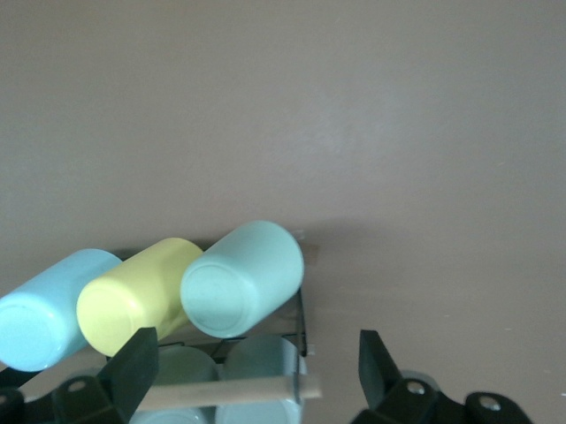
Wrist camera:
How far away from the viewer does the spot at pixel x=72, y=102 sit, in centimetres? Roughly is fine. 37
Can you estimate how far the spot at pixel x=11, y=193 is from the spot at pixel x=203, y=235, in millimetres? 224
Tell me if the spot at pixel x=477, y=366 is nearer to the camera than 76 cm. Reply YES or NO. YES.
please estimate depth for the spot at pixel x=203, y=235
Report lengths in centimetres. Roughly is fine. 38
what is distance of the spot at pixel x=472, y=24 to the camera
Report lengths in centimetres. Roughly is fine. 35
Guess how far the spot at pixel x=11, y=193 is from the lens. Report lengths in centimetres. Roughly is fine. 38
